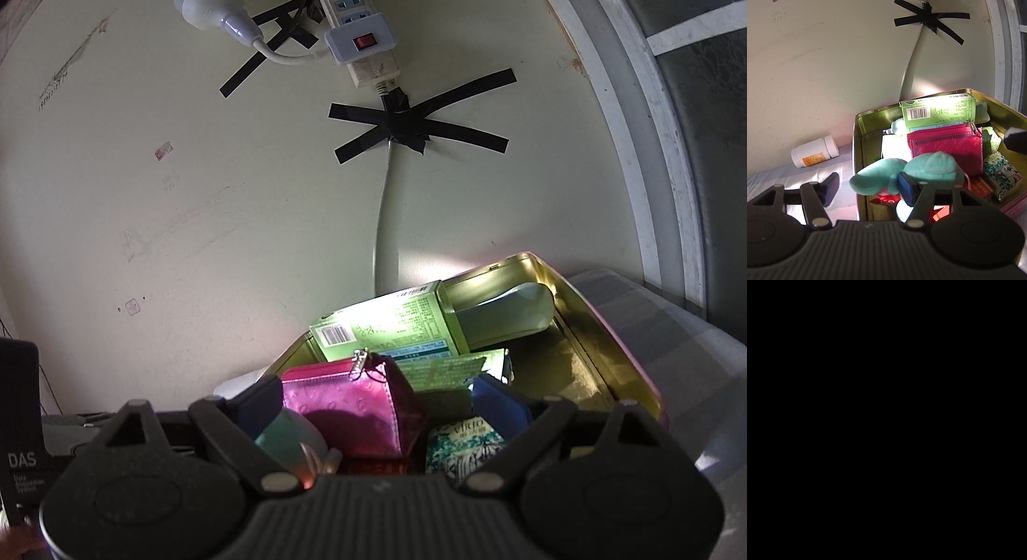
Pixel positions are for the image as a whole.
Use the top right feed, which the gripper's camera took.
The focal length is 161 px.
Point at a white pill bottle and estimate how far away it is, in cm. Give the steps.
Pixel: (814, 153)
Edge pixels: (810, 141), (818, 163)
Size in the image = sqrt((818 - 810)**2 + (163 - 141)**2) = 23 px
Physical size ~ 5.1 cm
Depth = focal length * physical size / size in the image = 161 * 5.1 / 23 = 35.7 cm
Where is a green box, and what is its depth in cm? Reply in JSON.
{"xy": [938, 112], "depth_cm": 22.9}
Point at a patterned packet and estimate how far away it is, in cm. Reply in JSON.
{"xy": [1003, 174], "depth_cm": 15.9}
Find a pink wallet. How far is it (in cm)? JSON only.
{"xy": [945, 146], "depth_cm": 17.8}
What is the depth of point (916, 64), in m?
0.327
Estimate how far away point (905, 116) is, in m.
0.241
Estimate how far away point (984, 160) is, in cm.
19.4
